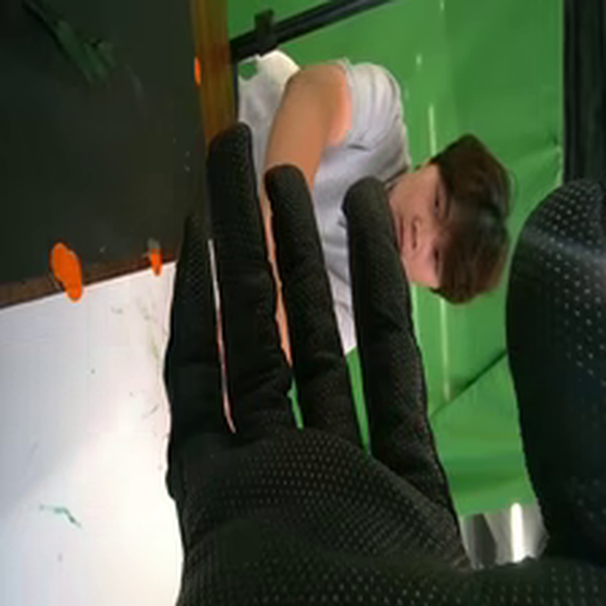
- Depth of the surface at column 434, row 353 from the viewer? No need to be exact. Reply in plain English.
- 1113 millimetres from the camera.
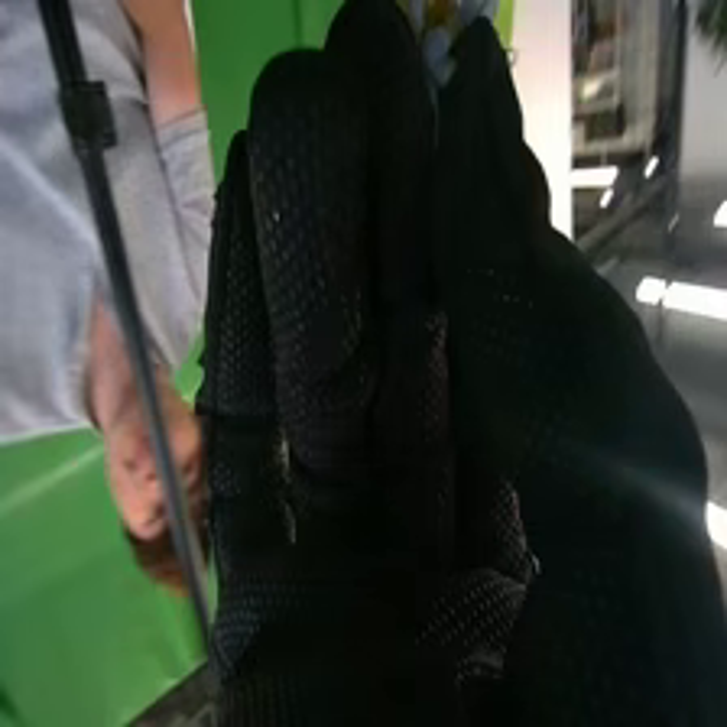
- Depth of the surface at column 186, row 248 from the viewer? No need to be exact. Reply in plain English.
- 654 millimetres from the camera.
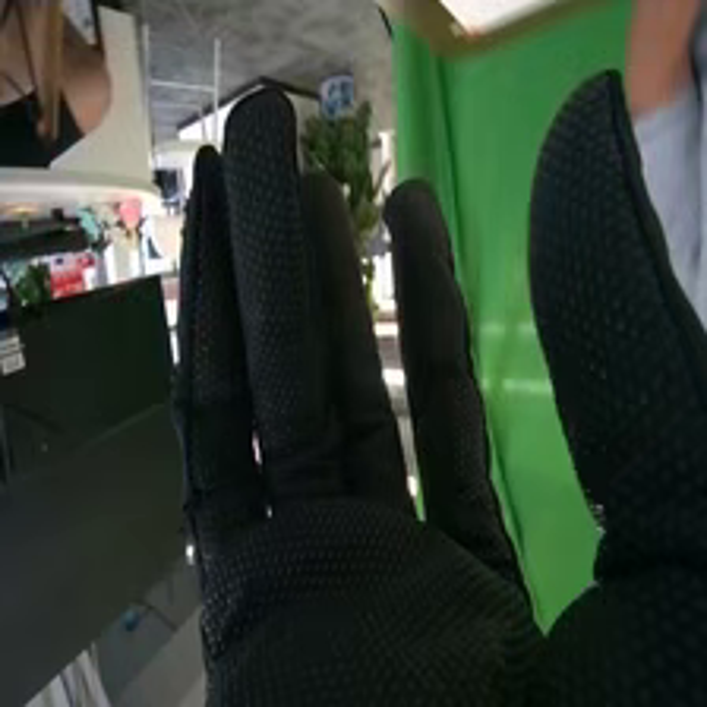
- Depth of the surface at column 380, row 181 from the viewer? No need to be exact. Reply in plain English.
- 2379 millimetres from the camera.
